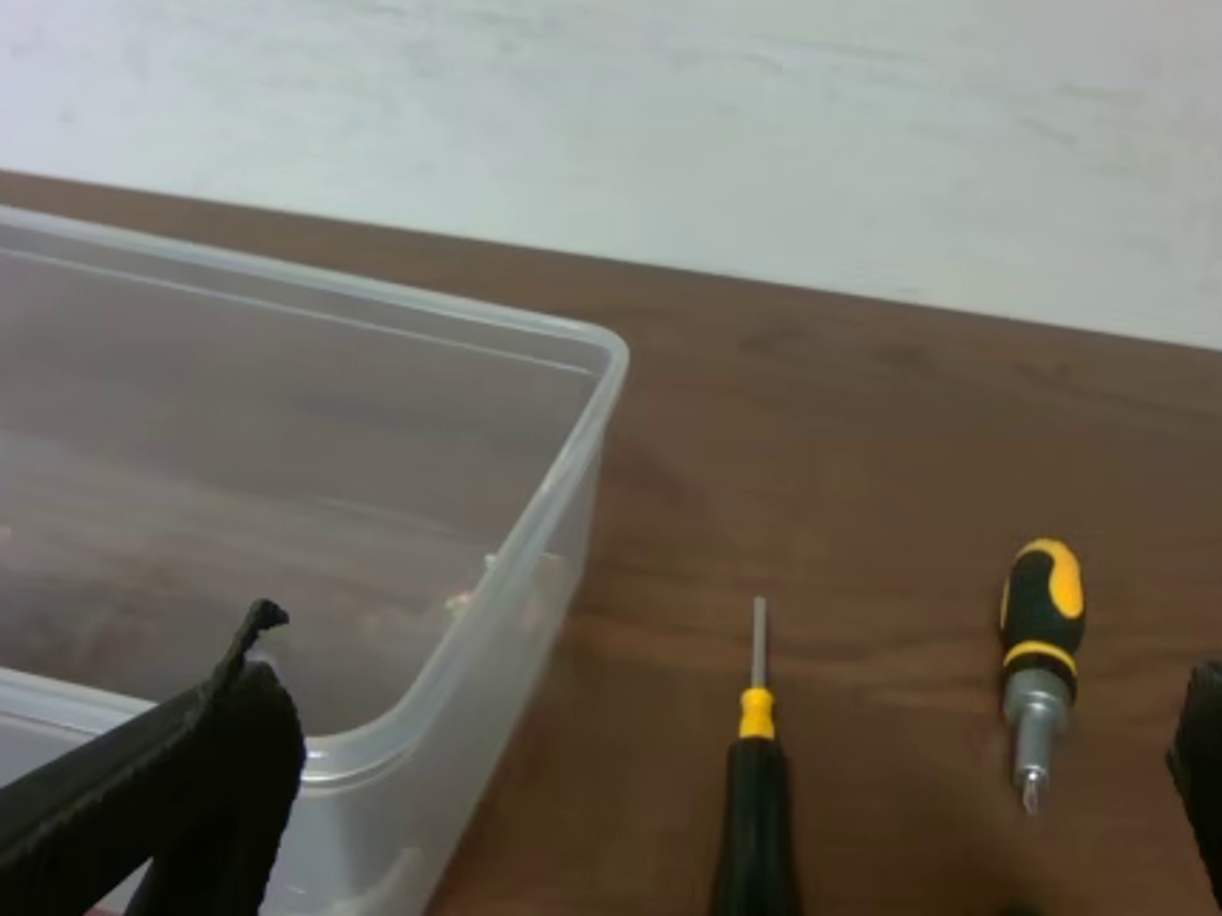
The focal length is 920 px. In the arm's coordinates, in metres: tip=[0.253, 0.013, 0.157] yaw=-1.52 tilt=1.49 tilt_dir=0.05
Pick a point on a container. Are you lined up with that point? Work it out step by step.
Container: pixel (165, 429)
Spot straight below the gripper: below the image
Gap right in the image ≈ -0.208 m
Gap up in the image ≈ 0.234 m
Image right, in the arm's axes = (cos(yaw), sin(yaw)) = (cos(-1.52), sin(-1.52)) = (0.051, -0.999)
Image up, in the arm's axes = (-sin(yaw), cos(yaw)) = (0.999, 0.051)
Move = gap right · image right + gap up · image up = -0.208 · (0.051, -0.999) + 0.234 · (0.999, 0.051) = (0.223, 0.220) m
Goal = tip + move = (0.253, 0.013) + (0.223, 0.220) = (0.476, 0.233) m
Length of the move = √(0.223² + 0.220²) = 0.313 m
Lined up (within 0.02 m)? 0.313 ≥ 0.02, so no
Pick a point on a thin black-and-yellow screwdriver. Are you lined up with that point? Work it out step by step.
Thin black-and-yellow screwdriver: pixel (747, 860)
Spot straight below the gripper: below the image
Gap right in the image ≈ 0.020 m
Gap up in the image ≈ 0.094 m
Image right, in the arm's axes = (cos(yaw), sin(yaw)) = (cos(-1.52), sin(-1.52)) = (0.051, -0.999)
Image up, in the arm's axes = (-sin(yaw), cos(yaw)) = (0.999, 0.051)
Move = gap right · image right + gap up · image up = 0.020 · (0.051, -0.999) + 0.094 · (0.999, 0.051) = (0.095, -0.015) m
Goal = tip + move = (0.253, 0.013) + (0.095, -0.015) = (0.348, -0.002) m
Length of the move = √(0.095² + (-0.015)²) = 0.096 m
Lined up (within 0.02 m)? 0.096 ≥ 0.02, so no
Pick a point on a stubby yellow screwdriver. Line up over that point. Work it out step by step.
Stubby yellow screwdriver: pixel (1041, 591)
Spot straight below the gripper: below the image
Gap right in the image ≈ 0.130 m
Gap up in the image ≈ 0.202 m
Image right, in the arm's axes = (cos(yaw), sin(yaw)) = (cos(-1.52), sin(-1.52)) = (0.051, -0.999)
Image up, in the arm's axes = (-sin(yaw), cos(yaw)) = (0.999, 0.051)
Move = gap right · image right + gap up · image up = 0.130 · (0.051, -0.999) + 0.202 · (0.999, 0.051) = (0.208, -0.120) m
Goal = tip + move = (0.253, 0.013) + (0.208, -0.120) = (0.461, -0.107) m
Length of the move = √(0.208² + (-0.120)²) = 0.240 m
Lined up already (within 0.02 m)? 0.240 ≥ 0.02, so no
